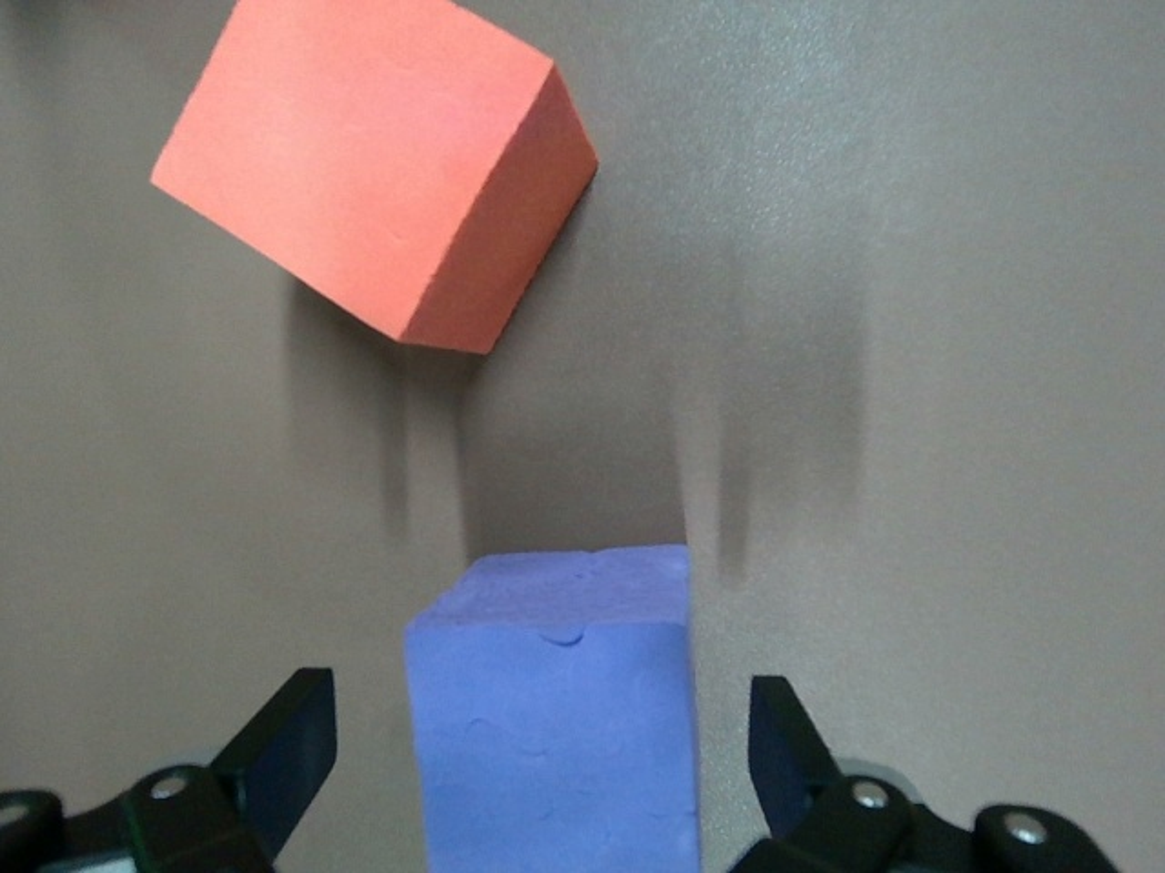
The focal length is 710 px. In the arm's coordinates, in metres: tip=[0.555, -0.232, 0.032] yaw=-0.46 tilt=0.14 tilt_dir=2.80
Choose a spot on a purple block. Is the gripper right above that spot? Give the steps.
Purple block: at (550, 710)
Spot straight below the gripper: (543, 710)
Gap right in the picture ≈ 0.005 m
Gap up in the picture ≈ 0.009 m
Picture right, in the arm's axes = (cos(yaw), sin(yaw)) = (cos(-0.46), sin(-0.46)) = (0.896, -0.444)
Picture up, in the arm's axes = (-sin(yaw), cos(yaw)) = (0.444, 0.896)
Move = gap right * picture right + gap up * picture up = 0.005 * (0.896, -0.444) + 0.009 * (0.444, 0.896) = (0.008, 0.006) m
New position = tip + move = (0.555, -0.232) + (0.008, 0.006) = (0.563, -0.226) m
Distance to move = sqrt(0.008^2 + 0.006^2) = 0.010 m
Lined up (within 0.02 m)? 0.010 < 0.02, so yes
